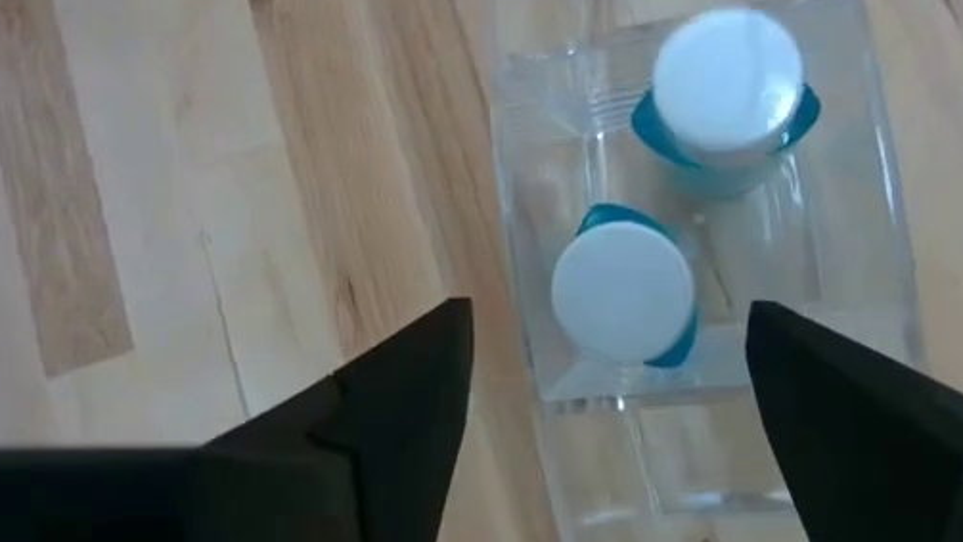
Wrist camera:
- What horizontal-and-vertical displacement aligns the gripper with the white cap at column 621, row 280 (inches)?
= 0.0 to the right, then 0.5 up
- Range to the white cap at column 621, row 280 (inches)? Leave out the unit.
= 3.8
